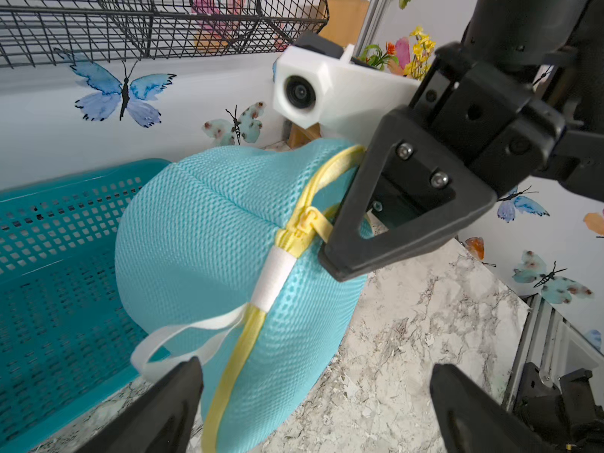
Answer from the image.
Which of point x=33, y=157 and point x=328, y=267 is the camera farther from? Answer in JSON.
=> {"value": "point x=33, y=157"}
quick check: point x=176, y=83 or point x=121, y=365 closer to cam? Answer in JSON.
=> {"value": "point x=121, y=365"}
Ranking point x=532, y=93 and point x=521, y=353 by distance from the camera, which comes out farther? Answer in JSON.
=> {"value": "point x=521, y=353"}
How far off is point x=435, y=114 from whoever took this picture? I need it in centimetres. Answer in JSON.
=> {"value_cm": 11.6}
